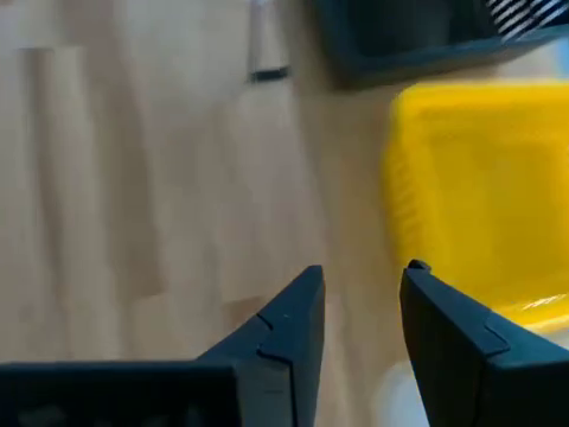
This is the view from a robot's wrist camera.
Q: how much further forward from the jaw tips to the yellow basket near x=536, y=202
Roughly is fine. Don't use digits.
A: two hundred eighty-five millimetres
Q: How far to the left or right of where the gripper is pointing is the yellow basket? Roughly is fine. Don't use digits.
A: right two hundred eight millimetres
